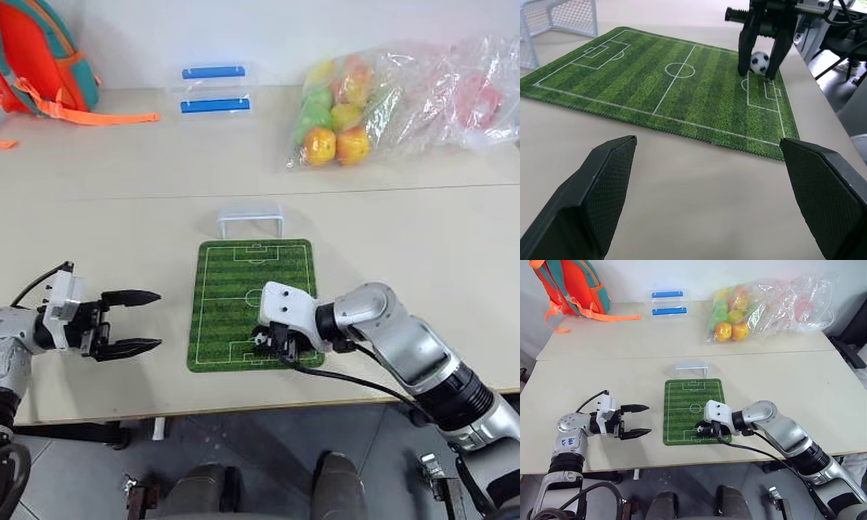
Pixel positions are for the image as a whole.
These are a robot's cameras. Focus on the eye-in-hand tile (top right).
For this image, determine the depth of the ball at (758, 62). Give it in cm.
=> Looks like 22.6 cm.
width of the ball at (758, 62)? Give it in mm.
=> Looks like 19 mm.
